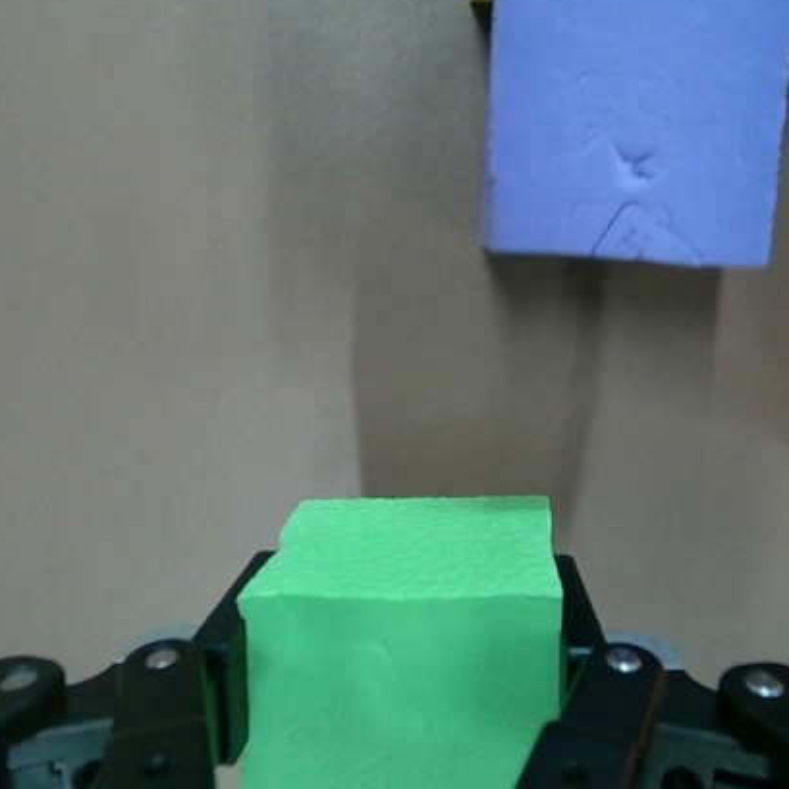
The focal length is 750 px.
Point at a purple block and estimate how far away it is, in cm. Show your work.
Pixel: (639, 60)
Edges: (490, 94), (784, 115)
Apparent size = sqrt((784 - 490)^2 + (115 - 94)^2) = 295 px
Actual size ≈ 5.9 cm
Depth = focal length * actual size / apparent size = 750 * 5.9 / 295 = 15.0 cm
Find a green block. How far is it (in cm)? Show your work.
Pixel: (404, 616)
Edges: (250, 646), (560, 642)
Apparent size = sqrt((560 - 250)^2 + (646 - 642)^2) = 310 px
Actual size ≈ 5.2 cm
Depth = focal length * actual size / apparent size = 750 * 5.2 / 310 = 12.6 cm
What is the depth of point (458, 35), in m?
0.202
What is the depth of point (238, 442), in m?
0.223
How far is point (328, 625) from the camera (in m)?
0.123
